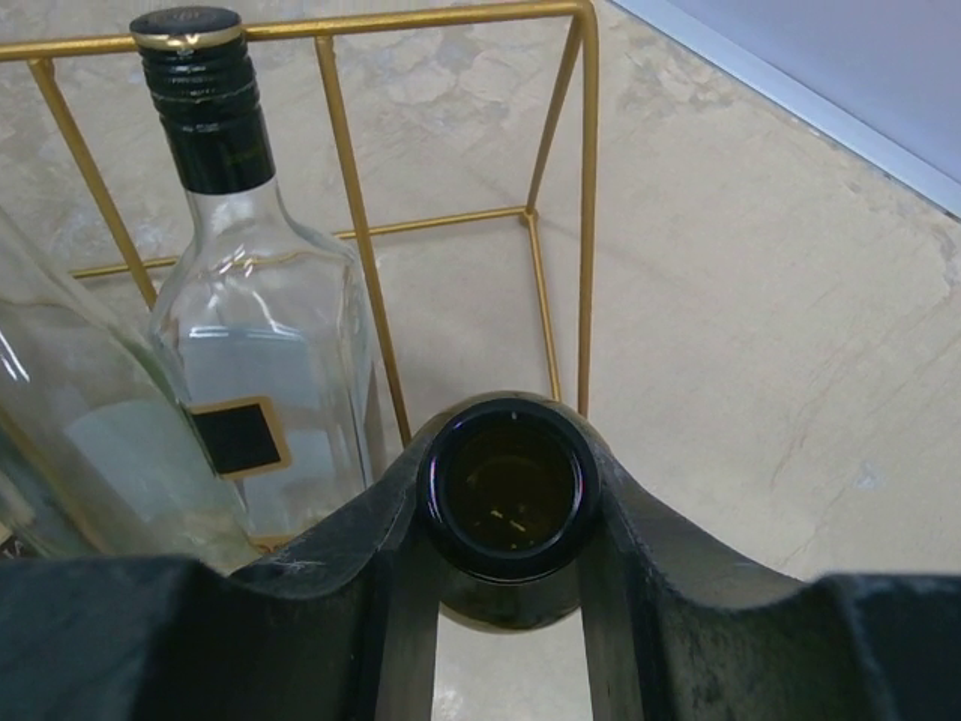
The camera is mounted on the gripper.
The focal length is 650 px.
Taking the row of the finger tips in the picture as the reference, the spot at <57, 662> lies below it.
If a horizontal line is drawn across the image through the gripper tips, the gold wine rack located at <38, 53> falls above it.
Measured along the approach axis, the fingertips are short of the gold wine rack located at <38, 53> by 0.115 m.
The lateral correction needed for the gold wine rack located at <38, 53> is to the left.
